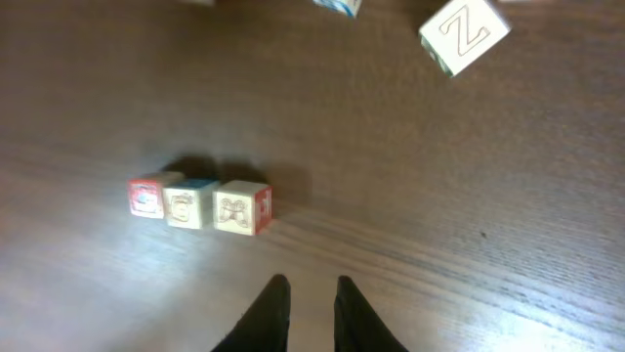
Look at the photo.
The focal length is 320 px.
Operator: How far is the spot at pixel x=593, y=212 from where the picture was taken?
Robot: 180 mm.
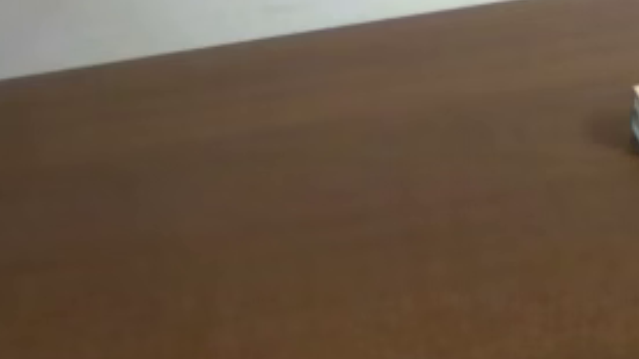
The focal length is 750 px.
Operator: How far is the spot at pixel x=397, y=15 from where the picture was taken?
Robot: 618 mm.
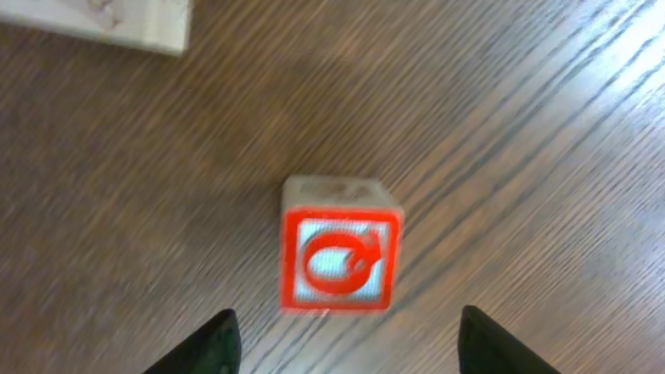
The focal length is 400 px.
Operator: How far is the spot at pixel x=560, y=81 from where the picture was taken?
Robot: 126 mm.
